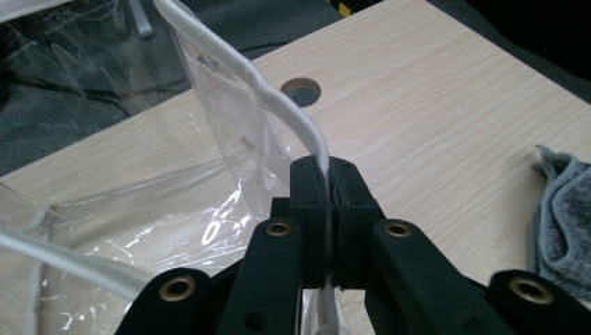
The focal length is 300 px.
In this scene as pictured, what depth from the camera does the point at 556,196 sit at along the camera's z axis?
240mm

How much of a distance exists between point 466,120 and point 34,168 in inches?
19.08

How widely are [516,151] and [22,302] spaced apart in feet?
1.598

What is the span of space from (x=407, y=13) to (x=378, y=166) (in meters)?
0.264

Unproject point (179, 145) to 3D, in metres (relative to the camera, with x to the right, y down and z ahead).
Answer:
(-0.131, -0.025, 0.340)

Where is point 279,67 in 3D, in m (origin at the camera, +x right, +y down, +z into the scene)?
(-0.021, -0.130, 0.393)

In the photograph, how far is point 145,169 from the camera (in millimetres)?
327

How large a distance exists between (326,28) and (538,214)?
1.095 feet

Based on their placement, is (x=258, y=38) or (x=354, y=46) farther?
(x=258, y=38)

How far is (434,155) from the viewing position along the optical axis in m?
0.312

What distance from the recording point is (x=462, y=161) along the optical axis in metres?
0.307

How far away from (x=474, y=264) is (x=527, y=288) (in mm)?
234

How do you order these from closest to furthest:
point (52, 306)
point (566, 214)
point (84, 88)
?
1. point (566, 214)
2. point (52, 306)
3. point (84, 88)

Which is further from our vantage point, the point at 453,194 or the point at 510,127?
the point at 510,127

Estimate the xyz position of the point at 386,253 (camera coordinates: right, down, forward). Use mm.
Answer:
(20, 18, 65)

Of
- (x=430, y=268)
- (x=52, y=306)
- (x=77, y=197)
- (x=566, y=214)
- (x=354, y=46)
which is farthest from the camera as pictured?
(x=354, y=46)

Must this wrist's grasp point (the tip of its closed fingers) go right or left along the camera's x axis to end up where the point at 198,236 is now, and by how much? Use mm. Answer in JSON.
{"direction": "left", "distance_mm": 101}

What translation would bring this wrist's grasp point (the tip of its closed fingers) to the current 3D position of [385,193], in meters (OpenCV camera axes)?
(0.078, 0.017, 0.181)

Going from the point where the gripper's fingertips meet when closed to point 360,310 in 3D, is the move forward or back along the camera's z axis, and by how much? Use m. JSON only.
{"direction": "forward", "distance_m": 0.130}

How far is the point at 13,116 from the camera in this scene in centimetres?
124.7

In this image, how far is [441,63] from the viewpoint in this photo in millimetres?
378

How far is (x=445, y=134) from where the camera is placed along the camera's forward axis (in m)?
0.324

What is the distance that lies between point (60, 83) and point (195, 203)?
57.41 inches

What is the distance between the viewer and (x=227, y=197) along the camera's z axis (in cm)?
30.4

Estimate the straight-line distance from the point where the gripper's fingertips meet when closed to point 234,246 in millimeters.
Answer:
189

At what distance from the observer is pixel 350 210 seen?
7.9cm

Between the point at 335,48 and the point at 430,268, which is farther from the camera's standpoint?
the point at 335,48
